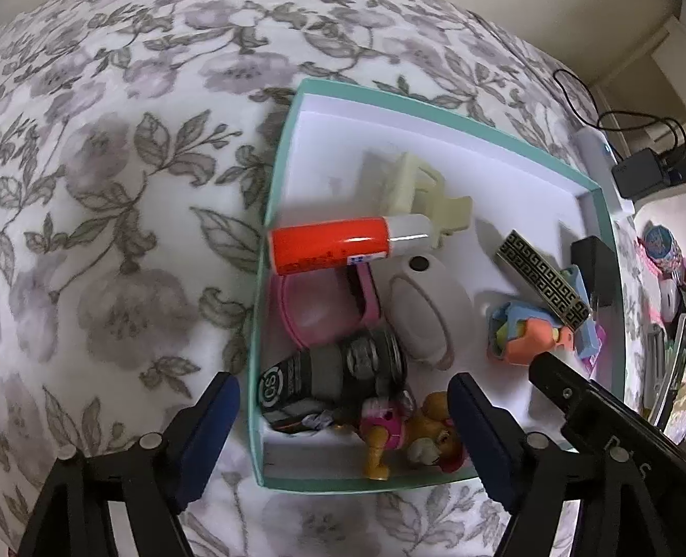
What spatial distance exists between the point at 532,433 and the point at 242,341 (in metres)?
0.139

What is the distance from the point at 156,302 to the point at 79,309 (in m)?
0.055

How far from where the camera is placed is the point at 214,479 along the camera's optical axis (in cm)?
13.5

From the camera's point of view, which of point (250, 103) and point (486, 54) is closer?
point (250, 103)

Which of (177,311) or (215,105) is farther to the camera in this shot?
(215,105)

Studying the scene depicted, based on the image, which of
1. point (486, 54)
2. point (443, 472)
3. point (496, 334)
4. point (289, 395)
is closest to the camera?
point (289, 395)

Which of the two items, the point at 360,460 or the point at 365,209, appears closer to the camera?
the point at 360,460

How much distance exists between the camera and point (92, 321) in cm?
13.9

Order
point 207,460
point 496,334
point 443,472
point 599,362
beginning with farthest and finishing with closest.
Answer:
1. point 599,362
2. point 496,334
3. point 443,472
4. point 207,460

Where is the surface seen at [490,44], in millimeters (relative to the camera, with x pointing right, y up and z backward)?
(190, 308, -296)

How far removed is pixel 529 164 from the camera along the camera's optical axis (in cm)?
22.8

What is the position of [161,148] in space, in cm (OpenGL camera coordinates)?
(-11.9, 8.7, -17.2)

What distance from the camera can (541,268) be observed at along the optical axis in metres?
0.179

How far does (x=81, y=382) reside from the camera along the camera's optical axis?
0.129 meters

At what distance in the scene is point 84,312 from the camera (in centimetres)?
13.9

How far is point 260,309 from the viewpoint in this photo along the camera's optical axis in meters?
0.141

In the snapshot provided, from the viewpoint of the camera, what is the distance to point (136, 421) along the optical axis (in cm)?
13.3

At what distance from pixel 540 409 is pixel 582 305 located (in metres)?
0.083

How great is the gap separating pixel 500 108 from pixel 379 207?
19.8 centimetres

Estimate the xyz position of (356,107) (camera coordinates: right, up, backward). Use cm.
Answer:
(0.9, 11.8, -19.5)

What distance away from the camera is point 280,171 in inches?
6.32

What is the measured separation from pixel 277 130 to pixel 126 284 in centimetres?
13.6

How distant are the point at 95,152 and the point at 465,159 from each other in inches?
10.76
